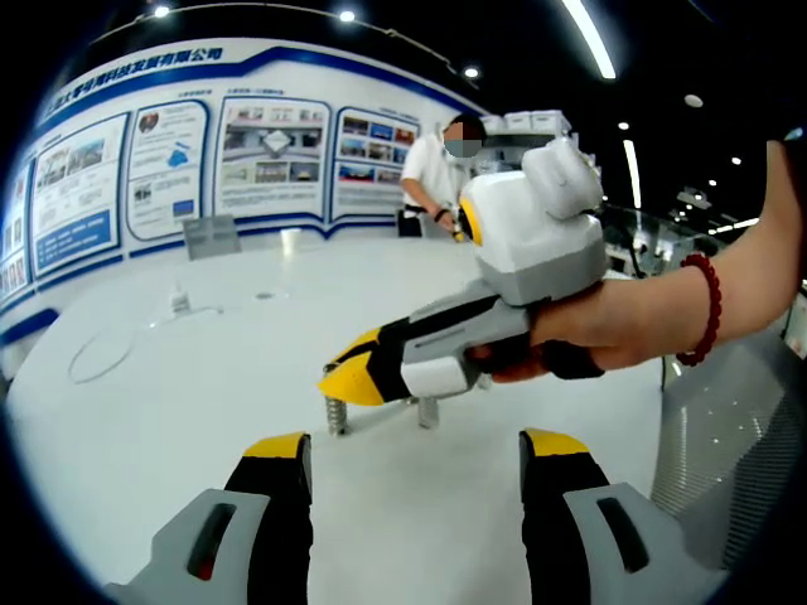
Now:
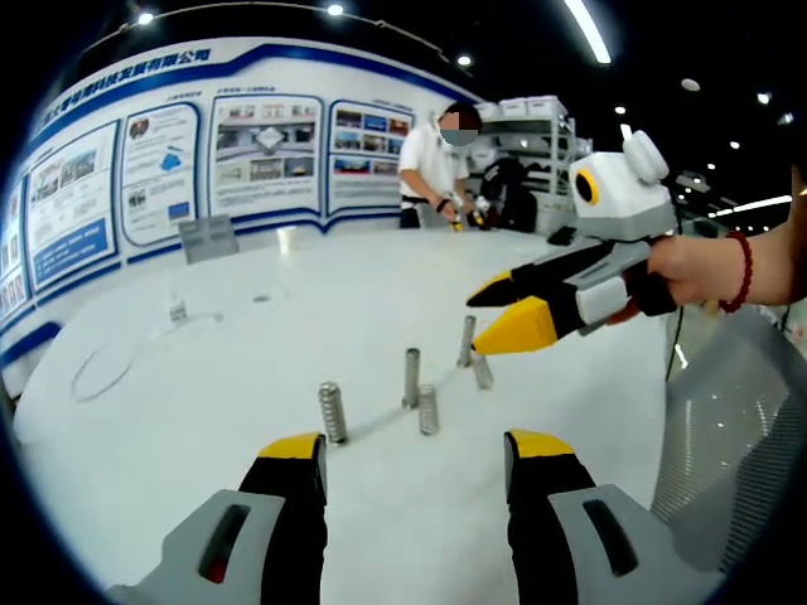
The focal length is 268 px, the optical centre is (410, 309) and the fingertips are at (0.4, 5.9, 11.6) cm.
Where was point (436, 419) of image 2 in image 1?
[435, 414]
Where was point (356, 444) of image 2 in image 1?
[355, 435]
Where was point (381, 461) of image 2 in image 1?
[380, 454]
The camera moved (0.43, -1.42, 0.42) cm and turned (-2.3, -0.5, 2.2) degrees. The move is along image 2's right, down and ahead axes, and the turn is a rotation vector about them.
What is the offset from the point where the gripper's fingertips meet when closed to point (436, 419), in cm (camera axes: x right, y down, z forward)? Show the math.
In image 1: (435, 414)
Lens distortion: too large to triangulate
Depth ≈ 21.3 cm
Right of the camera ≈ 2.2 cm
Down from the camera ≈ 9.4 cm
From the fingertips = (right, down, depth) - fingertips = (2.2, 9.4, 21.3) - (0.4, 5.9, 11.6) = (1.8, 3.5, 9.7) cm
Between the fingers? no
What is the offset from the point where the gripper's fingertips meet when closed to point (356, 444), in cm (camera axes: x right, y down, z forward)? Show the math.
In image 1: (355, 435)
Lens distortion: too large to triangulate
Depth ≈ 18.9 cm
Right of the camera ≈ -4.3 cm
Down from the camera ≈ 10.6 cm
From the fingertips = (right, down, depth) - fingertips = (-4.3, 10.6, 18.9) - (0.4, 5.9, 11.6) = (-4.7, 4.7, 7.3) cm
Between the fingers? no
